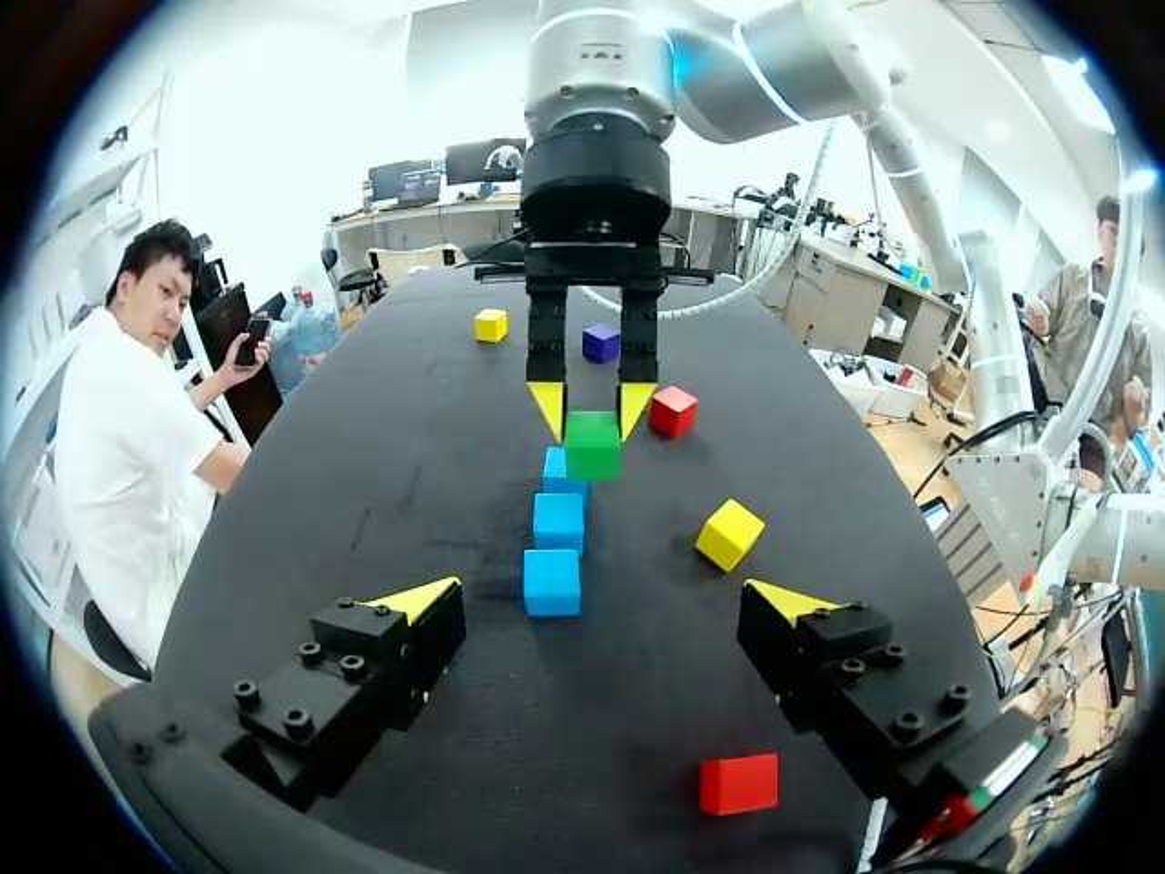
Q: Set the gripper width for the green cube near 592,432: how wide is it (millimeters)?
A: Approx. 29 mm
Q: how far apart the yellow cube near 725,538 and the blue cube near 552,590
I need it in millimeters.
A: Approx. 110 mm
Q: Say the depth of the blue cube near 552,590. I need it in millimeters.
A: Approx. 194 mm
